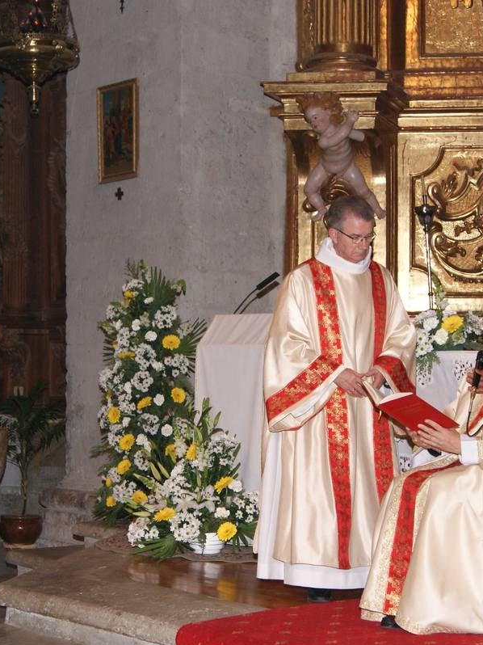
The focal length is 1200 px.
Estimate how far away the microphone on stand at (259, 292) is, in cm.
766.8
